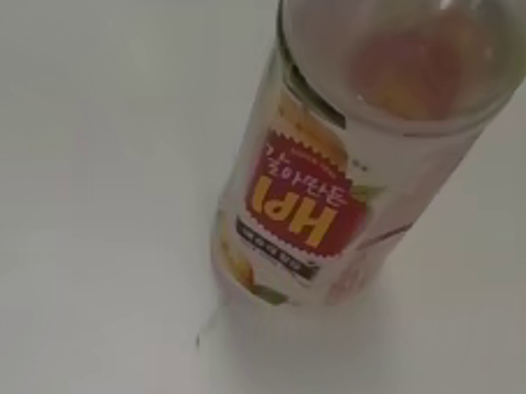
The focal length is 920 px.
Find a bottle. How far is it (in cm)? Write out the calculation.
Pixel: (367, 100)
Edge pixels: (280, 6), (522, 78)
Apparent size = sqrt((522 - 280)^2 + (78 - 6)^2) = 252 px
Real size ≈ 6.3 cm
Depth = focal length * real size / apparent size = 920 * 6.3 / 252 = 23.0 cm
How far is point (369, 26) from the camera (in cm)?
21.5
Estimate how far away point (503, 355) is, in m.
0.363
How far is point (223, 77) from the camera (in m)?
0.395
